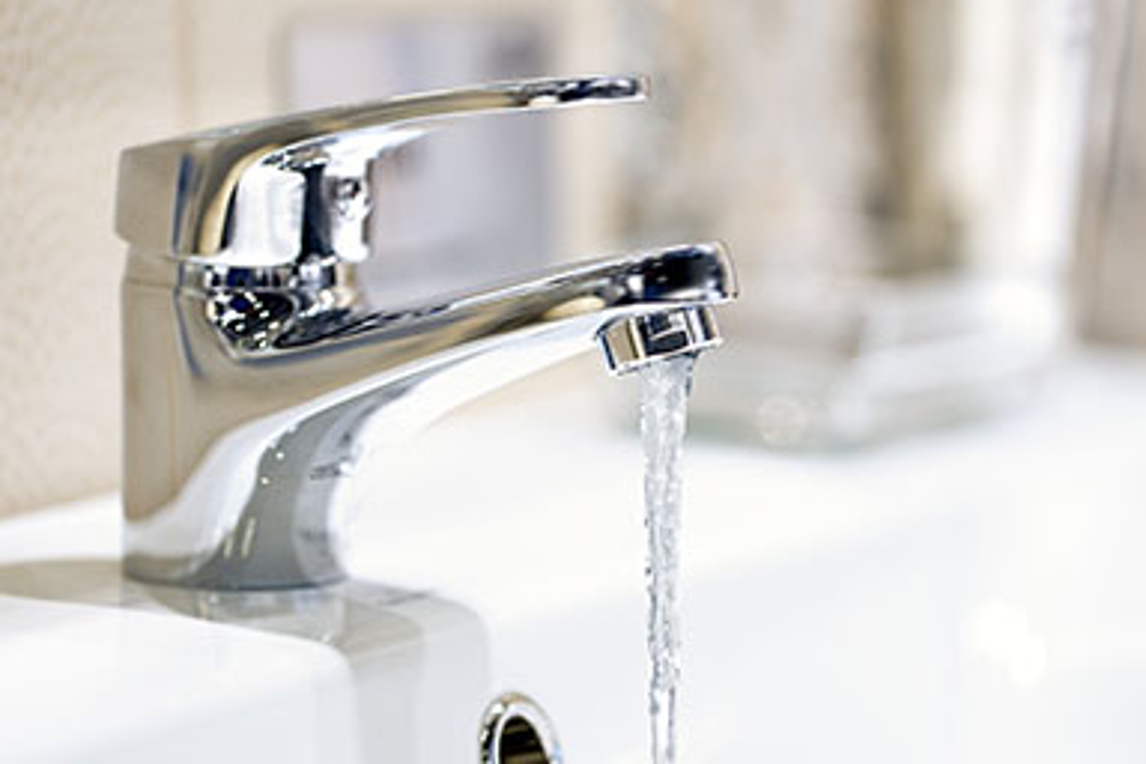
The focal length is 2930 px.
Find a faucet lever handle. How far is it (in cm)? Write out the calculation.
Pixel: (302, 174)
Edges: (117, 228), (643, 79)
Apparent span = √((643 - 117)² + (228 - 79)²) = 547 px
True span ≈ 12.6 cm
Depth = focal length × true span / apparent span = 2930 × 12.6 / 547 = 67.5 cm
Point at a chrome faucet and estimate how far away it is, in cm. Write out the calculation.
Pixel: (320, 341)
Edges: (129, 425), (714, 246)
Apparent span = √((714 - 129)² + (425 - 246)²) = 612 px
True span ≈ 14.2 cm
Depth = focal length × true span / apparent span = 2930 × 14.2 / 612 = 68.0 cm
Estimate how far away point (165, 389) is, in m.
0.698
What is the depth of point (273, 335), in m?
0.681
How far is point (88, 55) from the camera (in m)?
0.784
